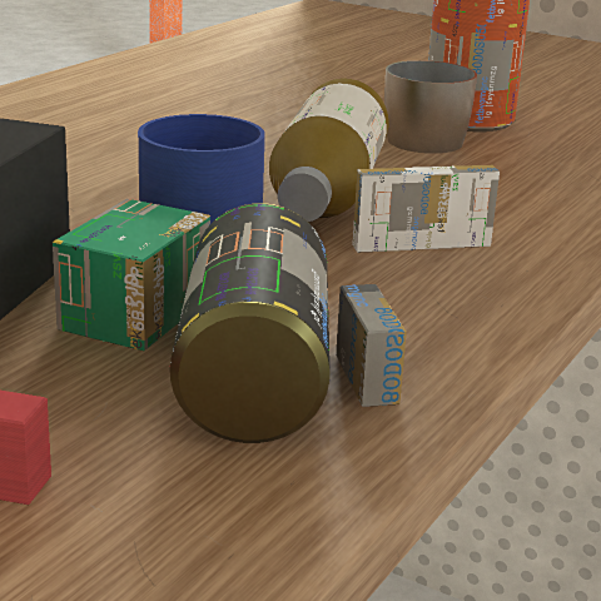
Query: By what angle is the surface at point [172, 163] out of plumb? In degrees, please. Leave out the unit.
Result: 0
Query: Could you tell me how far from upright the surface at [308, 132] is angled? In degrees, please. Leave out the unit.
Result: 59
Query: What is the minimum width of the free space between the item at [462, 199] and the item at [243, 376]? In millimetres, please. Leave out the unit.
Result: 99
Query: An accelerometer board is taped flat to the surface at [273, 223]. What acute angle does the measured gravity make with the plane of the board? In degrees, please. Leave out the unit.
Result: 80
